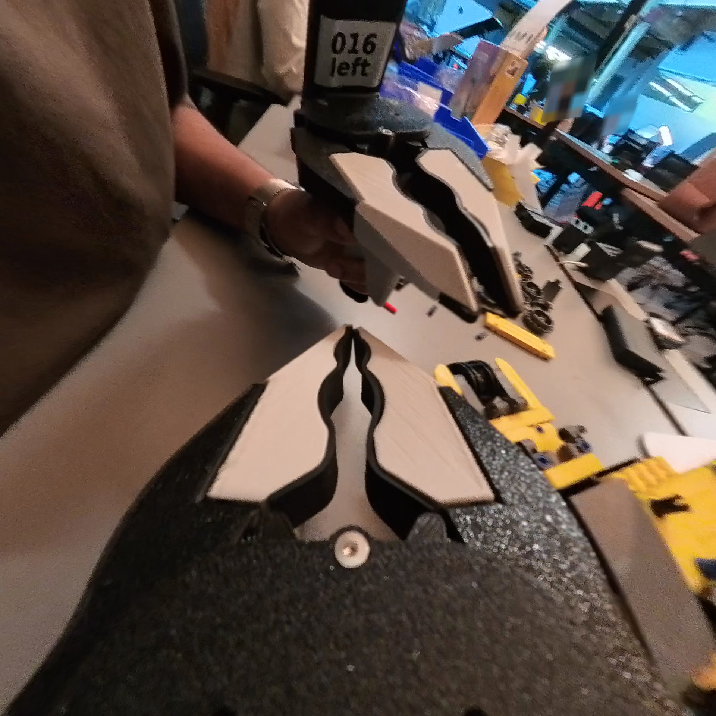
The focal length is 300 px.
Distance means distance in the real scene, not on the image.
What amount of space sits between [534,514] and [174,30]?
0.363m

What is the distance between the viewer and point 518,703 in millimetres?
37

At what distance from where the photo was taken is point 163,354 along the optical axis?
199mm

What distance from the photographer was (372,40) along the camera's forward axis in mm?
154

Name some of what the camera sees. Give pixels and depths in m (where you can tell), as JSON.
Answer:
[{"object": "small red pin", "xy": [390, 308]}, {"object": "yellow beam", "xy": [519, 341], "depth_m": 0.348}, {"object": "model", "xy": [519, 418], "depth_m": 0.170}]

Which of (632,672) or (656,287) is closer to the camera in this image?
(632,672)

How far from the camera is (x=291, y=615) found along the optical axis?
0.044 metres

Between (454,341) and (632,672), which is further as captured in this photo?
(454,341)

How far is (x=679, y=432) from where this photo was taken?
14.04 inches

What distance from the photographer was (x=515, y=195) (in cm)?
74.0

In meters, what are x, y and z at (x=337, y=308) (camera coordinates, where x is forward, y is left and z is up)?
(0.285, 0.020, 0.047)

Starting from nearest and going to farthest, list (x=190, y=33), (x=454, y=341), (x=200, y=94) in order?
(x=454, y=341)
(x=200, y=94)
(x=190, y=33)

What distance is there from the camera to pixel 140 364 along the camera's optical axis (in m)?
0.190

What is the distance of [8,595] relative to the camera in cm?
11.8

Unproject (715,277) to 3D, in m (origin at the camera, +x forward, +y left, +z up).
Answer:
(1.382, -1.644, 0.370)

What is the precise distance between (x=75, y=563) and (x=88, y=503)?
2.4 centimetres

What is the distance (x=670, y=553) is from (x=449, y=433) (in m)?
0.066

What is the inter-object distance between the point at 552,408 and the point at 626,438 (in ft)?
0.296
